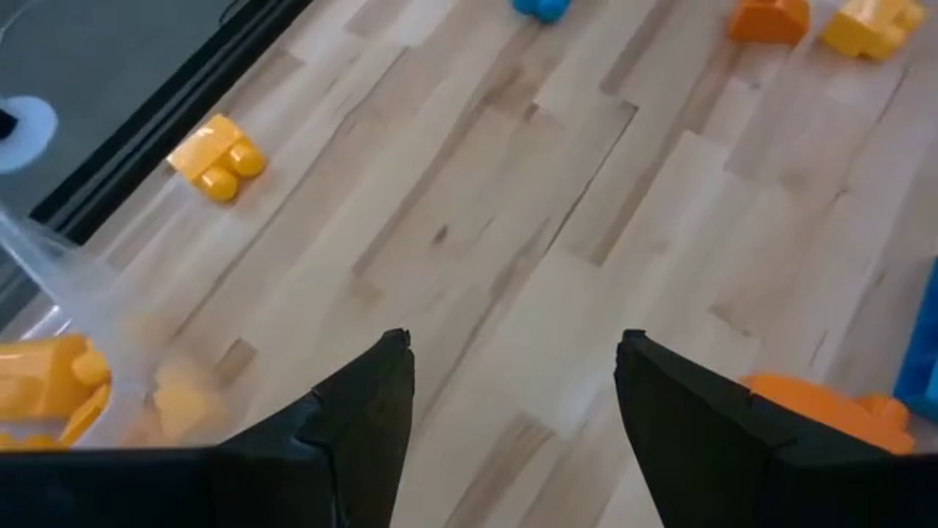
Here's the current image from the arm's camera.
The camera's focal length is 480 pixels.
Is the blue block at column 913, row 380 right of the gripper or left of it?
right
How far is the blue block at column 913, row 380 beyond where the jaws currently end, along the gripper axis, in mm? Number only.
180
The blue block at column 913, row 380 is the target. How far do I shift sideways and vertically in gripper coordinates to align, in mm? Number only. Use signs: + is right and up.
[290, -126]
